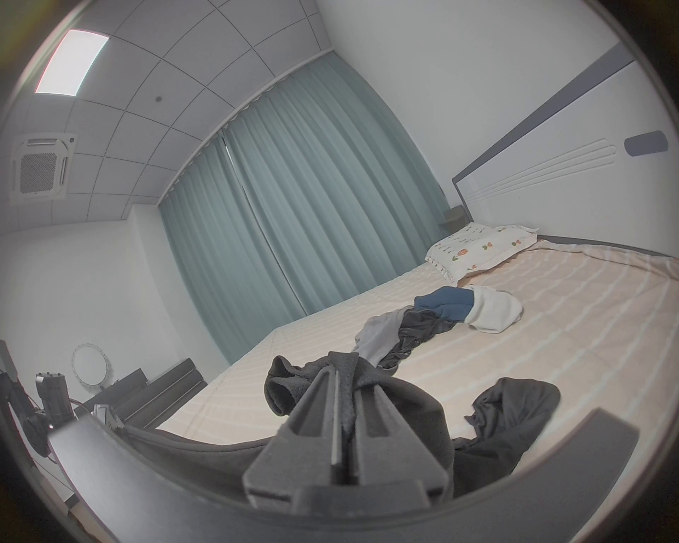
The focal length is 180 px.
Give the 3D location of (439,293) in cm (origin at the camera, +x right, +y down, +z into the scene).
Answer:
(30.0, 6.3, 50.1)

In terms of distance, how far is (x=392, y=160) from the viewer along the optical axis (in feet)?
4.769

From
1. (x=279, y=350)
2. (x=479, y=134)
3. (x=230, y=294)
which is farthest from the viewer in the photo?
(x=230, y=294)

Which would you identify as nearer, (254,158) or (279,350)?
(279,350)

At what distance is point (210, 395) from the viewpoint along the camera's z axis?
2.546 ft

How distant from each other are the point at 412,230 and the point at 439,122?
0.884 metres

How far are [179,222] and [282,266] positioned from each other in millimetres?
1842

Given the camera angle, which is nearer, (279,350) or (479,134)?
(479,134)

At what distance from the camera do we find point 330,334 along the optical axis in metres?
0.924

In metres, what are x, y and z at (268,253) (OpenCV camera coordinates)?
(-0.733, -0.189, 1.833)

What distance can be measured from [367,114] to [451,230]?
1330 mm

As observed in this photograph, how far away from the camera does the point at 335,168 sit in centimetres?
155.5

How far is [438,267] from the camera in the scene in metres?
0.951

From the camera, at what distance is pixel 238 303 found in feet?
6.711

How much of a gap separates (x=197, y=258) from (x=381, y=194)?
237.2cm

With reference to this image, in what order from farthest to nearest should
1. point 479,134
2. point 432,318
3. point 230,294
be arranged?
point 230,294 → point 479,134 → point 432,318

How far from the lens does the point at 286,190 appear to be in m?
1.675

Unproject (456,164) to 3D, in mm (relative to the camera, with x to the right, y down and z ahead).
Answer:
(767, -698, 967)

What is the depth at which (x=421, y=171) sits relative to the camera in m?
1.425

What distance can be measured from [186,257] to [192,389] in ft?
5.811

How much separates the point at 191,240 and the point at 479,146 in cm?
302.9

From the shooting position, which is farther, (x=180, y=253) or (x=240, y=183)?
(x=180, y=253)

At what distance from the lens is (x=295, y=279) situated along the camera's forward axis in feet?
5.992
